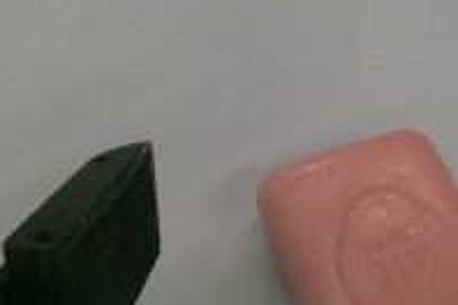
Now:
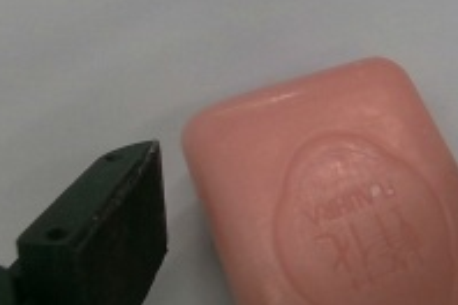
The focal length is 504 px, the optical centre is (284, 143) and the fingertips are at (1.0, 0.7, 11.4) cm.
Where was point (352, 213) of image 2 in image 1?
[395, 247]
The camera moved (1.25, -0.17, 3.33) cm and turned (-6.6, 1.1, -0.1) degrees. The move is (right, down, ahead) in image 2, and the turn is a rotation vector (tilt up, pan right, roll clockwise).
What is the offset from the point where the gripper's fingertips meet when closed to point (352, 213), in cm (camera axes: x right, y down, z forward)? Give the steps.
In image 1: (395, 247)
Lens distortion: small
With the camera's turn undone = (395, 247) rotated by (6.6, -1.1, 0.1) degrees = (383, 188)
Disparity in x = 383 − 352 = 31 px
Pixels from centre = 383 − 284 = 99 px
Depth = (focal length × move right − pixels from centre × move ahead) / disparity = (504 × 1.25 − 99 × 3.33) / 31 = (630 − 329.67) / 31 = 300.33 / 31 = 9.7 cm
Right of the camera = (x − centre x) × depth / focal length = (352 − 284) × 9.7 / 504 = 1.3 cm
Down from the camera = (y − centre y) × depth / focal length = (213 − 143) × 9.7 / 504 = 1.3 cm
From the fingertips = (right, down, depth) − fingertips = (1.3, 1.3, 9.7) − (1.0, 0.7, 11.4) = (0.3, 0.6, -1.7) cm
Between the fingers? yes
